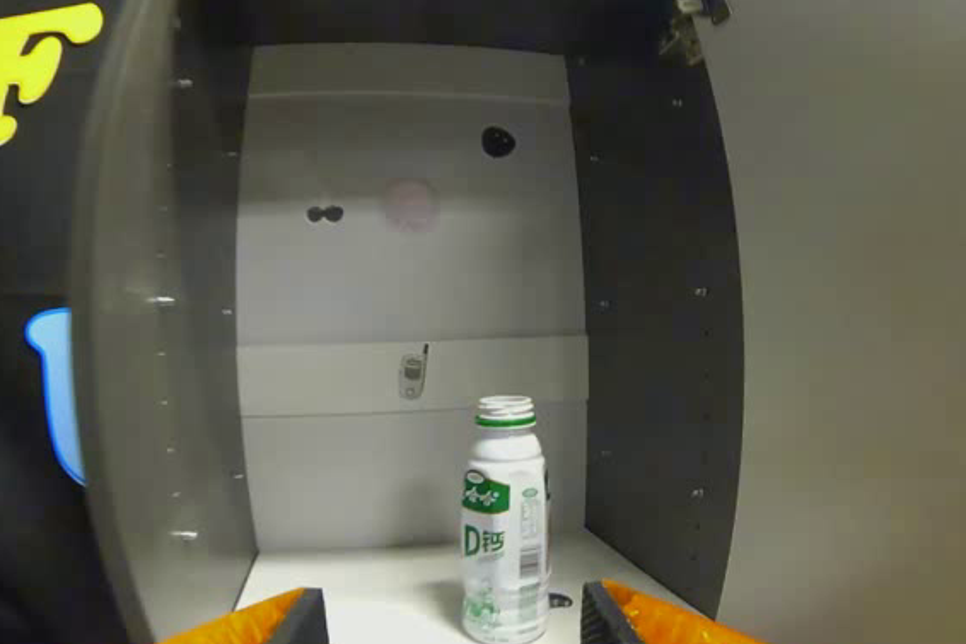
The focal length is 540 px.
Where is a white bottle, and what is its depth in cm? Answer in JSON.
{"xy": [502, 479], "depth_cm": 33.0}
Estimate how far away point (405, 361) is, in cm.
53.6
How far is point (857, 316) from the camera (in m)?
0.21
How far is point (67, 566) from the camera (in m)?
0.58
